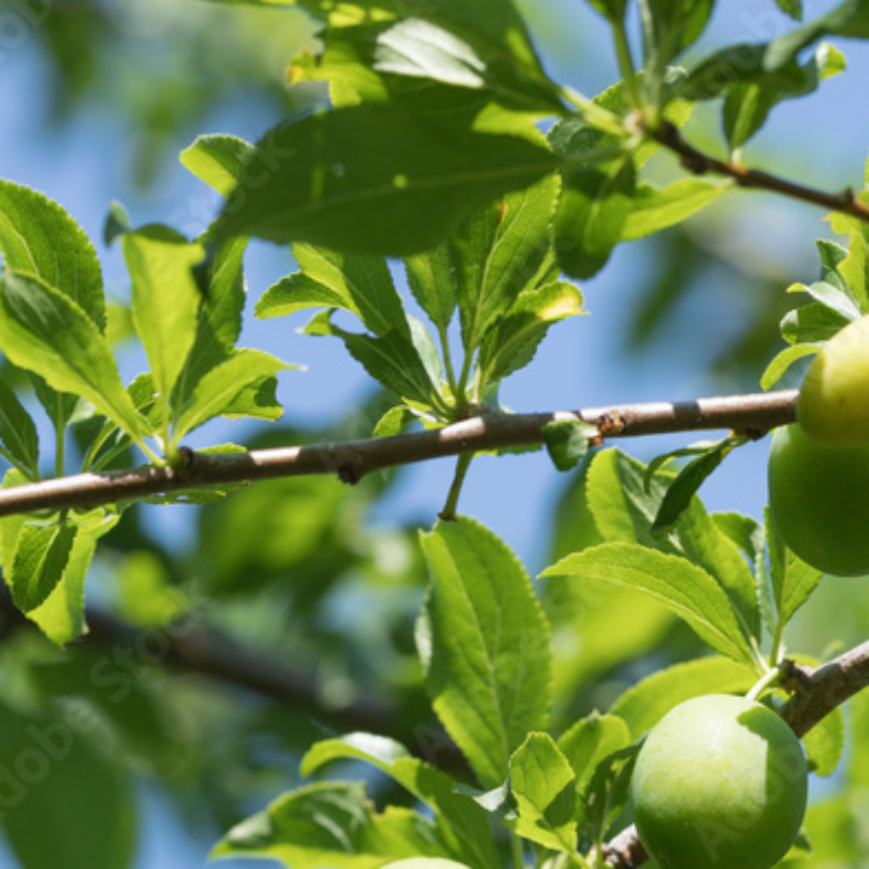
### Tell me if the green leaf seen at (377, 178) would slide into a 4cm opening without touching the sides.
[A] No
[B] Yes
B

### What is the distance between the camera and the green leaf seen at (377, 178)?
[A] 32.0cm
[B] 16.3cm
A

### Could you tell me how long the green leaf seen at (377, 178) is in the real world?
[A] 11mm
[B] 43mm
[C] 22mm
B

